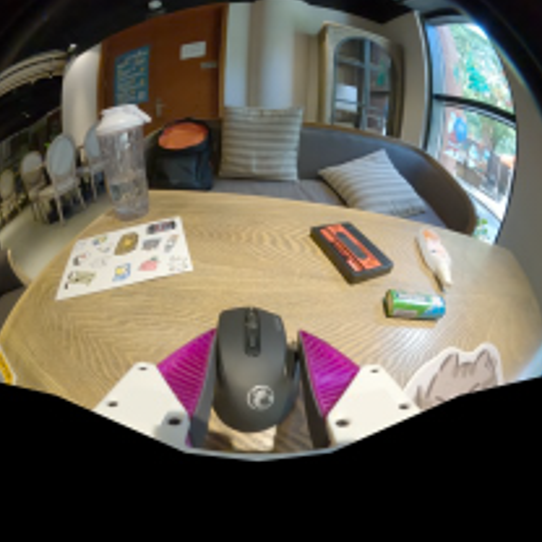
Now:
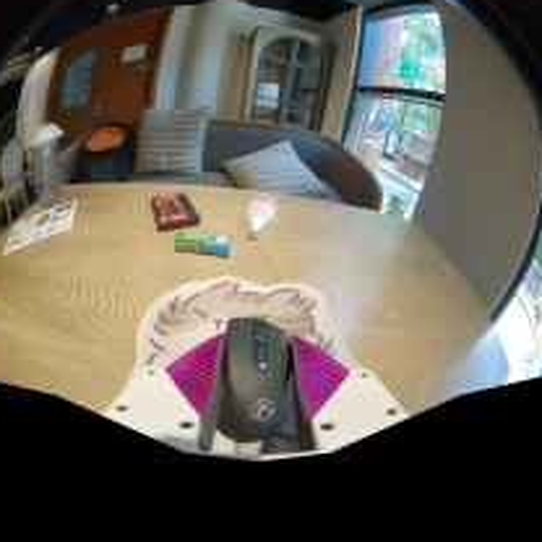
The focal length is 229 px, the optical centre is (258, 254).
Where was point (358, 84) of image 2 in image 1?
[433, 92]
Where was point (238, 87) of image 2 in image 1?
[312, 88]
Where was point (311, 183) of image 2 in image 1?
[413, 200]
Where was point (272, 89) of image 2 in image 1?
[350, 92]
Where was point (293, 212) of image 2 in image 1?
[450, 251]
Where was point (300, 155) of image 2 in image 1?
[397, 166]
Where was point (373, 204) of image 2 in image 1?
[468, 227]
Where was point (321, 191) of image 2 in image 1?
[422, 209]
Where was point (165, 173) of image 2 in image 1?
[257, 179]
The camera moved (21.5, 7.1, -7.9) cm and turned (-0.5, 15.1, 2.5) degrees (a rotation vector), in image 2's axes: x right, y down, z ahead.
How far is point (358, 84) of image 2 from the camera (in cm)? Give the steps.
In image 1: (433, 92)
Lens distortion: too large to triangulate
Depth ≈ 147.7 cm
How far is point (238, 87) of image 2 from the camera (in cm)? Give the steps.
In image 1: (312, 88)
Lens distortion: too large to triangulate
Depth ≈ 205.9 cm
